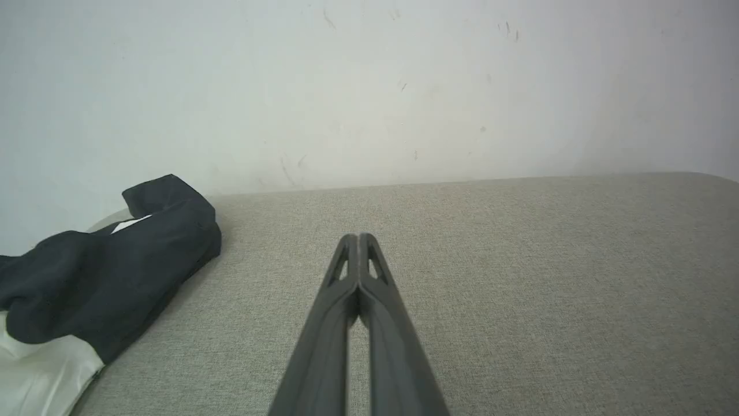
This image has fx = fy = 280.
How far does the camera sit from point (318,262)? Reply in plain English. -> Point (318,262) has a depth from the camera of 11.6 in.
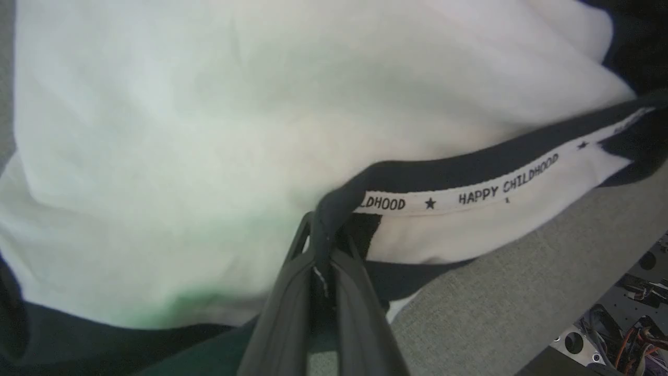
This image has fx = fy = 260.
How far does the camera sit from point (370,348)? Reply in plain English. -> Point (370,348) has a depth from the camera of 2.1 in.
